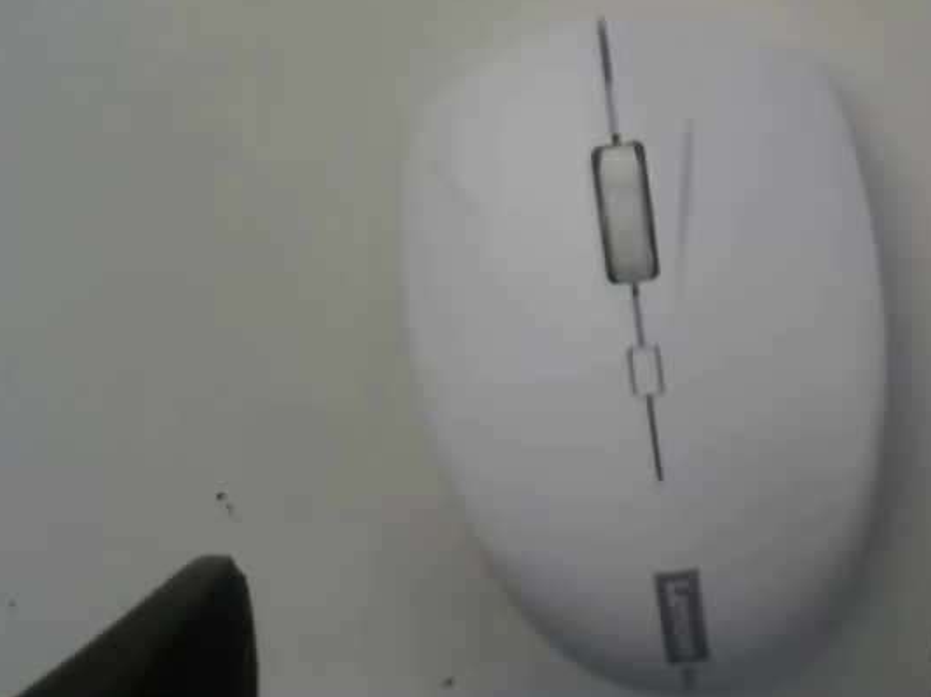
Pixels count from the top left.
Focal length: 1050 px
Width of the mouse please. Tell me briefly.
Answer:
Approximately 5.8 centimeters.
I'm curious how long the mouse is. Tell me briefly.
Answer:
8.9 centimeters, roughly.
